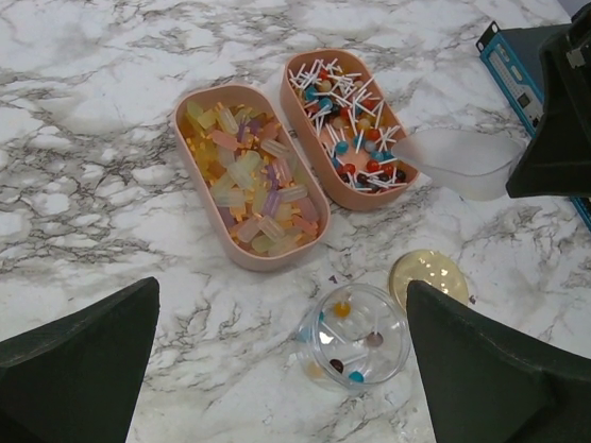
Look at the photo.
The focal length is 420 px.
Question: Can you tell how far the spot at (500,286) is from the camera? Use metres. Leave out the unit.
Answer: 0.45

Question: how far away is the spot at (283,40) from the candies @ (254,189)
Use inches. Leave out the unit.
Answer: 9

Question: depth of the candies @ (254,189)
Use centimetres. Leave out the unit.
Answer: 40

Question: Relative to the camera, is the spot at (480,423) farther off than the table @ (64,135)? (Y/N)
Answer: N

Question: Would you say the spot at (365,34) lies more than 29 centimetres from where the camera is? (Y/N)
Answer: Y

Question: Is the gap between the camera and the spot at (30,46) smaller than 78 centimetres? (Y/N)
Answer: Y

